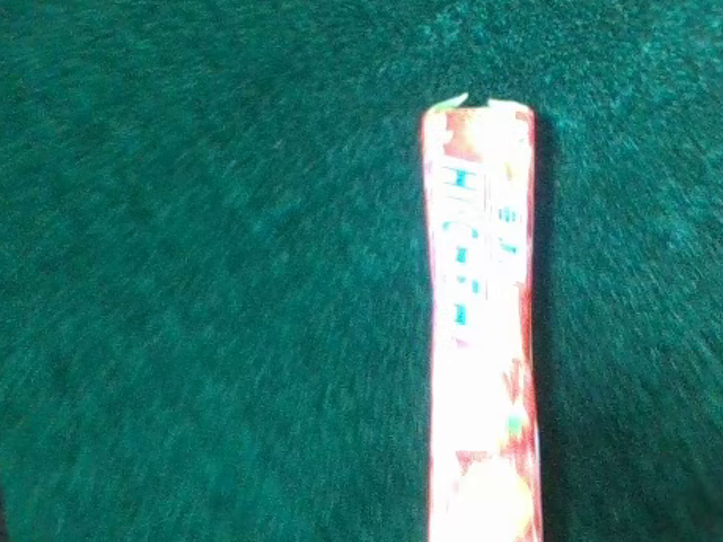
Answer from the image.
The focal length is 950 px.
Q1. Give the depth of point column 322, row 446 relative to the camera. Answer in cm. Answer in JSON.
A1. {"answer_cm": 27.8}

Q2. Could you check if point column 442, row 62 is closer to the camera than 50 centimeters? Answer in JSON.
A2. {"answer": true}

Q3. Tell me the distance from the viewpoint to point column 359, row 225. Answer in cm. Answer in JSON.
A3. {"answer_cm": 28.1}

Q4. is the camera less than 10 centimeters away from point column 393, row 107
Answer in JSON.
A4. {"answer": false}

Q5. What is the depth value of point column 530, row 443? Answer in cm. Answer in JSON.
A5. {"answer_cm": 25.2}

Q6. Distance of point column 546, row 352 from the lens? Answer in cm. Answer in JSON.
A6. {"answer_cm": 27.0}

